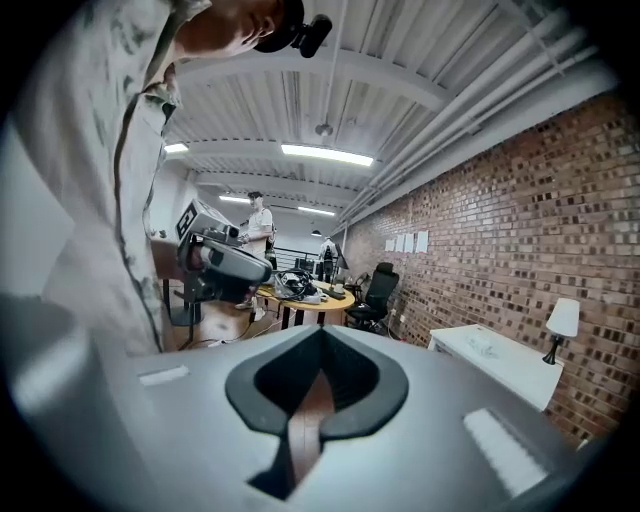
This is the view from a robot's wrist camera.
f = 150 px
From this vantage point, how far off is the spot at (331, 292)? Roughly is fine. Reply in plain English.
It's 1.4 meters away.
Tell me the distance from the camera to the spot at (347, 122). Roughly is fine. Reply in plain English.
Around 1.7 meters.
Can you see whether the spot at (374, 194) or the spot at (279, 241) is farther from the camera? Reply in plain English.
The spot at (279, 241) sits farther back.
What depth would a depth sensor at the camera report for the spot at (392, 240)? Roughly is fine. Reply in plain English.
The depth is 2.6 meters.
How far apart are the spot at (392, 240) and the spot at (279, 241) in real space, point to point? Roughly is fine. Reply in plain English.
About 3.6 meters apart.
